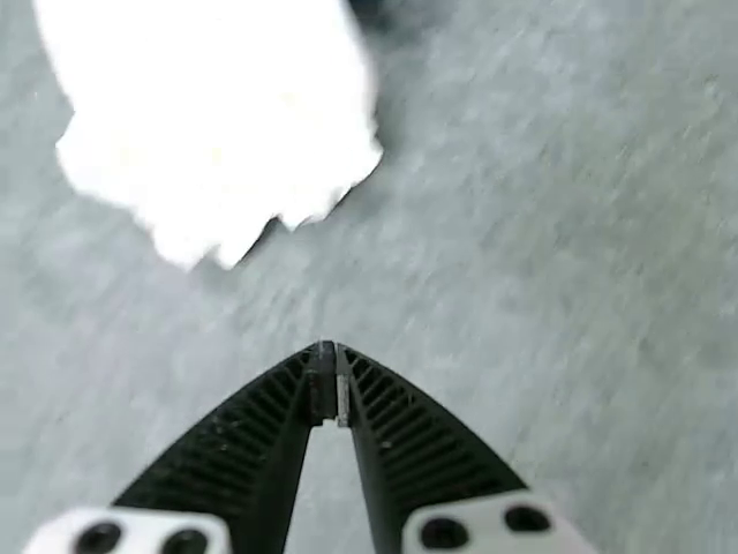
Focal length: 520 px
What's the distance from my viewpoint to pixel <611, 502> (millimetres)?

Estimated at 258 millimetres.

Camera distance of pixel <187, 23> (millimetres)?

Depth: 229 millimetres.

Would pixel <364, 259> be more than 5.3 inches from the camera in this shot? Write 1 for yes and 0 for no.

1

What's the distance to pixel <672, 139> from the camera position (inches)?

It's roughly 9.3 inches from the lens.

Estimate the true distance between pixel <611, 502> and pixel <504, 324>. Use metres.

It comes to 0.104 metres.

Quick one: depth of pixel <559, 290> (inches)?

Depth: 9.6 inches.

